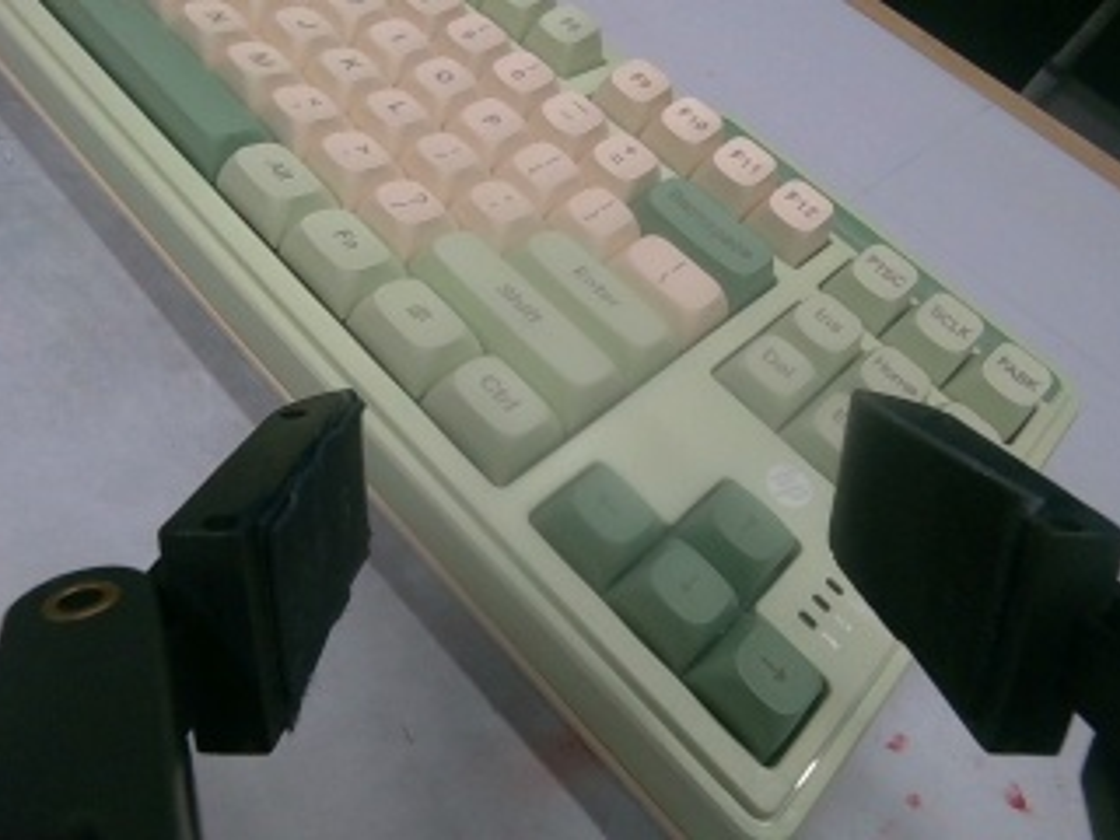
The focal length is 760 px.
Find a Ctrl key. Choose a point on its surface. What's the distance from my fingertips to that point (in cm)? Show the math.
Where the fingertips would meet: pixel (601, 464), depth ≈ 11.2 cm
Ctrl key: pixel (488, 411), depth ≈ 14.0 cm
Forward = object depth − fingertip depth = 14.0 − 11.2 = 2.8 cm
Right of the fingertips ≈ -1.9 cm
Down from the fingertips ≈ -0.8 cm
Total distance = √(forward² + right² + down²) = √(2.8² + (-1.9)² + (-0.8)²) = 3.5 cm
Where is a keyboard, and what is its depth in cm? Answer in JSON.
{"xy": [484, 232], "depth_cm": 17.0}
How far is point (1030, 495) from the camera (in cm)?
7.0
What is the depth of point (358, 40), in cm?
20.0
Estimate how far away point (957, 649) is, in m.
0.077
